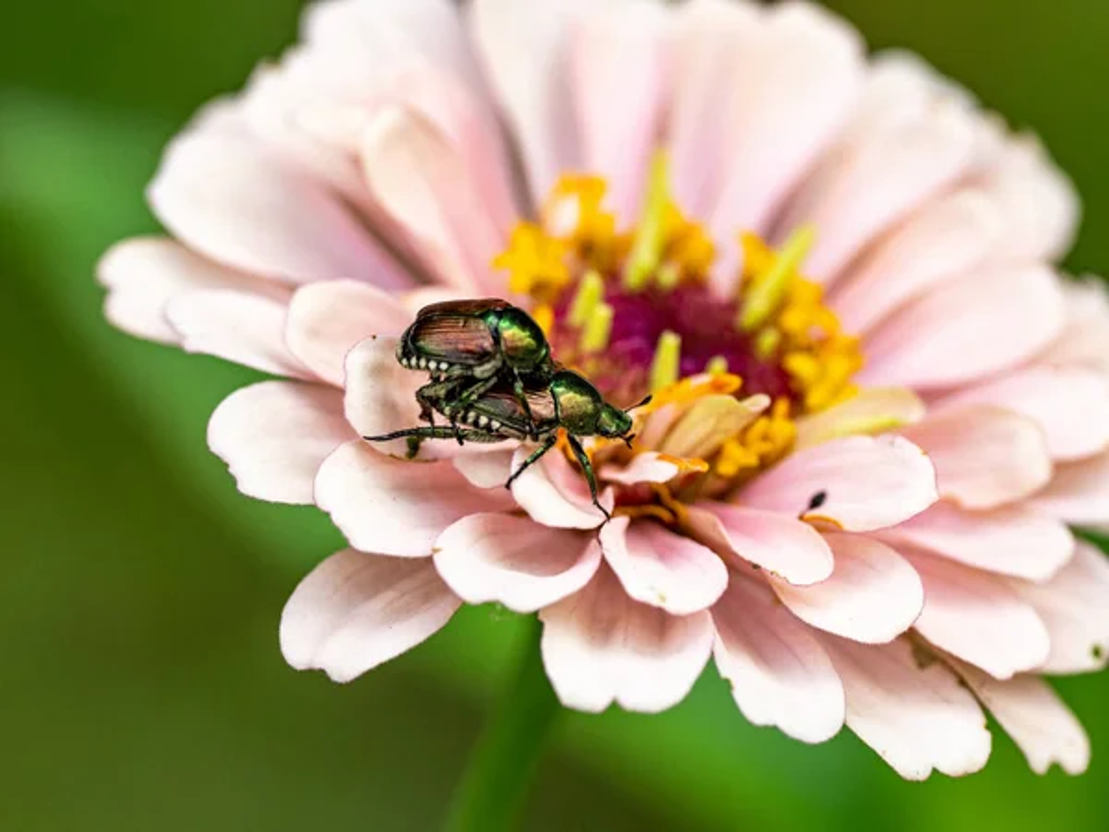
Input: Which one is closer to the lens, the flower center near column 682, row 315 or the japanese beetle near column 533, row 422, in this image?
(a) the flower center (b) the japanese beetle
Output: b
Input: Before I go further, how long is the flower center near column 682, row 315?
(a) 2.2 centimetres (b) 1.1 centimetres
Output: a
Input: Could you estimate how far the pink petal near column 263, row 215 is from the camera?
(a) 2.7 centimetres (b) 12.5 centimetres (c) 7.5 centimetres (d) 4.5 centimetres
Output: b
